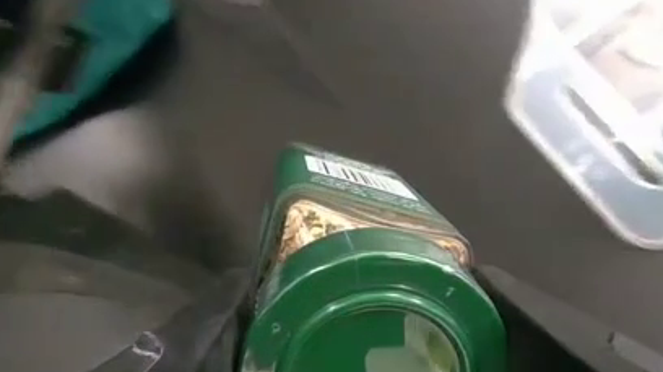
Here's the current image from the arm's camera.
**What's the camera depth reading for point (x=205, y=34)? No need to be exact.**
33 cm.

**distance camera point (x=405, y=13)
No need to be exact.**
33 cm.

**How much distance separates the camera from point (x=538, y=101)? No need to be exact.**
27 cm.

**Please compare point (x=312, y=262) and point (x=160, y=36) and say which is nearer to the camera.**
Point (x=312, y=262).

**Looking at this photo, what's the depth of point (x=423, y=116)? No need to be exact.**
31 cm.

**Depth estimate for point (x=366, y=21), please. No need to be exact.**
33 cm.

